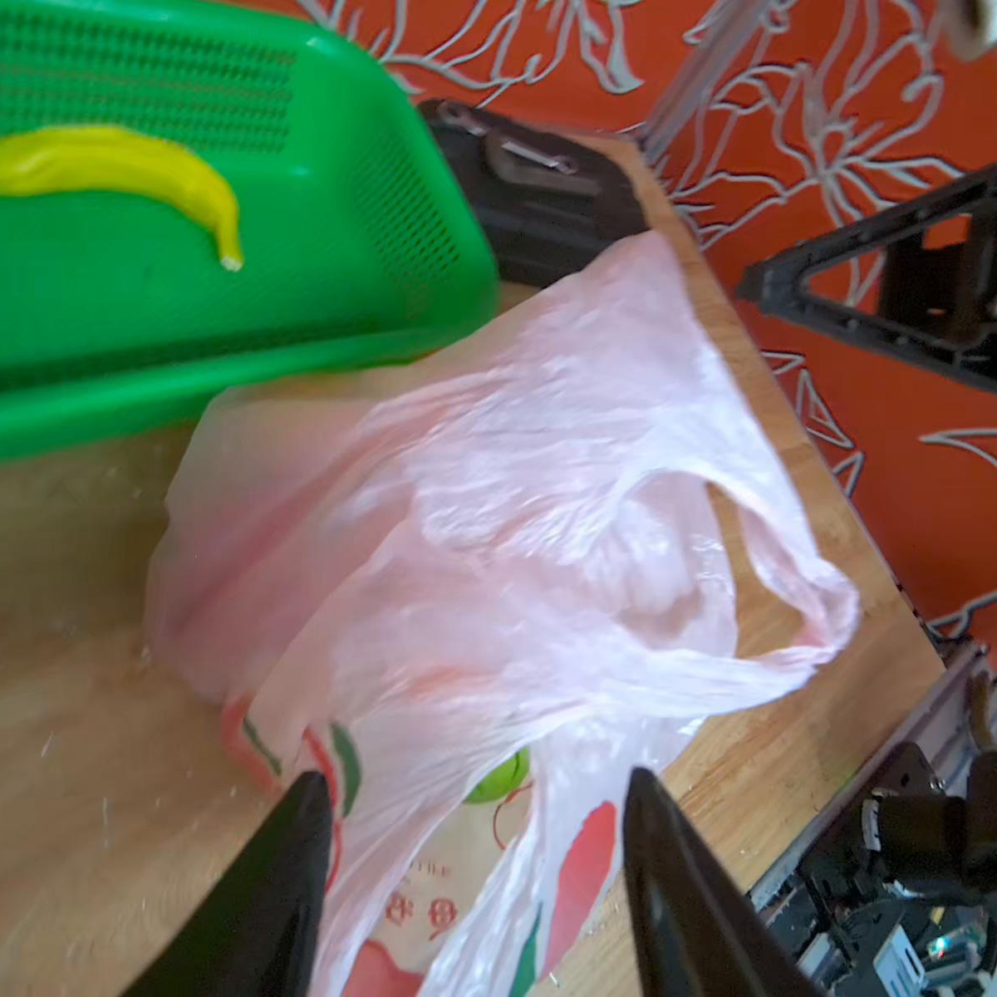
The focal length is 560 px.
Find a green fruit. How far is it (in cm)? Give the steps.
Pixel: (498, 778)
Opposite edges: (471, 804), (529, 761)
Apparent size = sqrt((529 - 471)**2 + (804 - 761)**2) = 72 px
Actual size ~ 2.0 cm
Distance from the camera = focal length * actual size / apparent size = 560 * 2.0 / 72 = 15.6 cm
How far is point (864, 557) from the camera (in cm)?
60.5
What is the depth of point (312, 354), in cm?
29.4
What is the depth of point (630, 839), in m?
0.090
